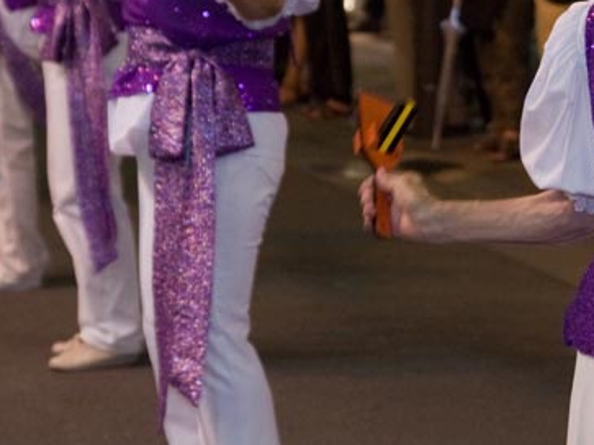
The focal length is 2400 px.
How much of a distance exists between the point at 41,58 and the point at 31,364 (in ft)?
3.50

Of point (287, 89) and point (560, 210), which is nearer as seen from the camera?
point (560, 210)

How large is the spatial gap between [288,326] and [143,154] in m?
2.97

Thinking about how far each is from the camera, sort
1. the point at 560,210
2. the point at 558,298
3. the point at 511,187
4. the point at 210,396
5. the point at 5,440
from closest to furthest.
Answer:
the point at 560,210, the point at 210,396, the point at 5,440, the point at 558,298, the point at 511,187

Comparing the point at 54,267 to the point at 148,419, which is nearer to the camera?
the point at 148,419

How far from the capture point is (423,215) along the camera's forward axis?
146 inches

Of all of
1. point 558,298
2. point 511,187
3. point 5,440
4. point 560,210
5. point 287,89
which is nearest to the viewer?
point 560,210

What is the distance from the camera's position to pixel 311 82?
51.3 ft

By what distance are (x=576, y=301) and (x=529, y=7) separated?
31.0 feet

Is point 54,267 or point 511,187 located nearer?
point 54,267

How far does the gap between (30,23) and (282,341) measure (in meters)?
1.48

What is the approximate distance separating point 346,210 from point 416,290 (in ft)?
6.86

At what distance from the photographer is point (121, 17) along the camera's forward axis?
8.06 m

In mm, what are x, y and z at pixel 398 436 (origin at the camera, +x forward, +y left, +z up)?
(7266, -307, -646)

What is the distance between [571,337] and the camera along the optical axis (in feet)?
12.1

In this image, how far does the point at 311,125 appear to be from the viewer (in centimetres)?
1518

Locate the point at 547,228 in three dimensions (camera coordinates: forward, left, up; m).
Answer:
(3.69, -0.39, -0.01)

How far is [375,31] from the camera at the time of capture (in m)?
20.6

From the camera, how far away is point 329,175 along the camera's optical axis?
12982 millimetres

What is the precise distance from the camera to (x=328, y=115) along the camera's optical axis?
15.4m

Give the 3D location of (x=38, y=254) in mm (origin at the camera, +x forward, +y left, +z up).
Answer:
(9781, 1050, -129)

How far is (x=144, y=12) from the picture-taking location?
5.92 metres

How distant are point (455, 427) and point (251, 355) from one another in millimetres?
1627
